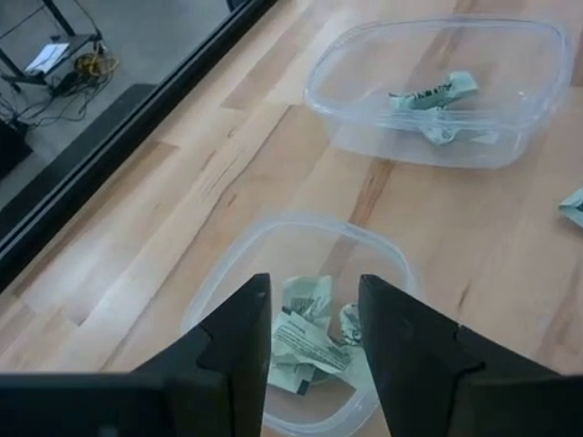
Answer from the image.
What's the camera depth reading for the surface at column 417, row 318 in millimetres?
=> 78 mm
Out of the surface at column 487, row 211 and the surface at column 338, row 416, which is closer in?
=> the surface at column 338, row 416
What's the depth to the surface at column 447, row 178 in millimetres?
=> 242 mm
